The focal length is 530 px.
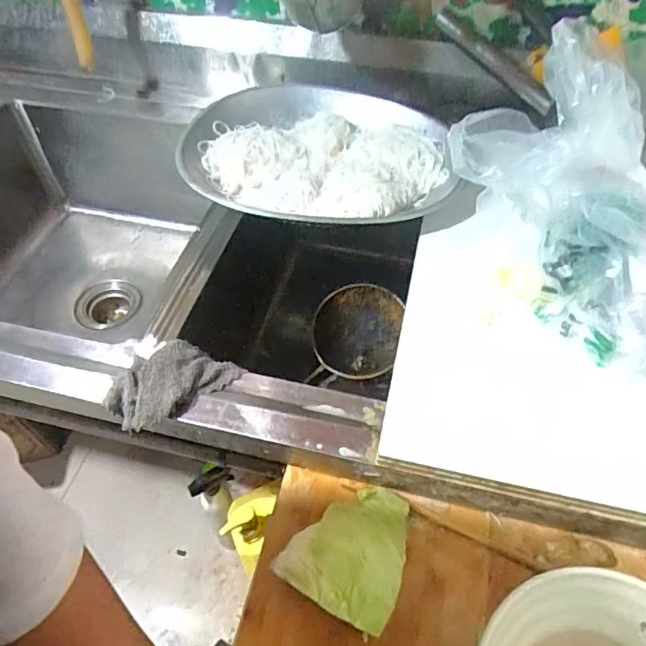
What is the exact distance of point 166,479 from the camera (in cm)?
126.7

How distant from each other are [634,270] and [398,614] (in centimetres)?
36.8

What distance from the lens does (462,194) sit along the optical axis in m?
0.613

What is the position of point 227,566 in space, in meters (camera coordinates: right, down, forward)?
(-0.212, 0.541, 1.167)

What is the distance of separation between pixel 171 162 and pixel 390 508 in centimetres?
73.3

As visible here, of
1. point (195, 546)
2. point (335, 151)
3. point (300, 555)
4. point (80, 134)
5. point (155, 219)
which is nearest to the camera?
point (300, 555)

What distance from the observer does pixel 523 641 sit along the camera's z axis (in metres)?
0.400

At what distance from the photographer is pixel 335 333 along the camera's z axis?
844 mm

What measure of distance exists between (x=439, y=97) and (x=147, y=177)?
0.552 m

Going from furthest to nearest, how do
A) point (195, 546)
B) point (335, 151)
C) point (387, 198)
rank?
point (195, 546), point (335, 151), point (387, 198)

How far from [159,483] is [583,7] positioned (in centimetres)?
123.6

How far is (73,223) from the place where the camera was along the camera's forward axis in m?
1.051

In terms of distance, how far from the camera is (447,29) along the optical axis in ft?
2.380

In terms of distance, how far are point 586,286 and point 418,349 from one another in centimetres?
22.1

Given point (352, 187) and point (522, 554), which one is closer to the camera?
point (522, 554)

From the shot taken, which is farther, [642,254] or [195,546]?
[195,546]

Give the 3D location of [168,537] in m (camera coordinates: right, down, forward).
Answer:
(-0.353, 0.492, 1.205)

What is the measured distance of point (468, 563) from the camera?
47.6 cm

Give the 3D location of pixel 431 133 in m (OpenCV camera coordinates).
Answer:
(0.149, -0.261, 0.722)

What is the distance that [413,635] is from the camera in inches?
17.51

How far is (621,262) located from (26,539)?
1.665 ft

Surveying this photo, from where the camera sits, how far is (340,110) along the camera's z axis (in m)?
0.796

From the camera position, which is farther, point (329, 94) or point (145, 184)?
point (145, 184)
